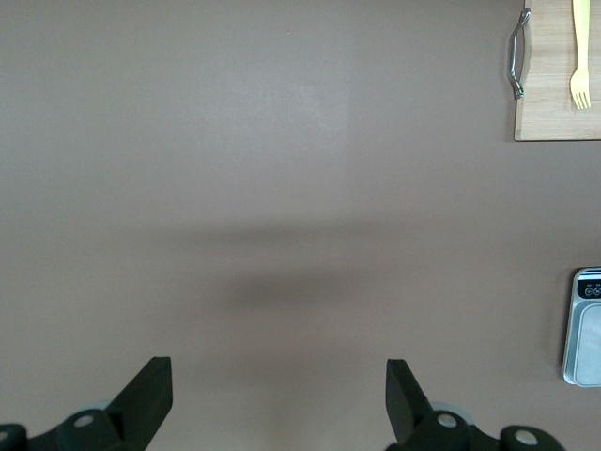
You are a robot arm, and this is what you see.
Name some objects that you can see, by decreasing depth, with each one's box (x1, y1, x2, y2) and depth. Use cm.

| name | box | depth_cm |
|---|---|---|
| wooden tray | [515, 0, 601, 141] | 52.3 |
| yellow fork | [570, 0, 591, 109] | 51.2 |

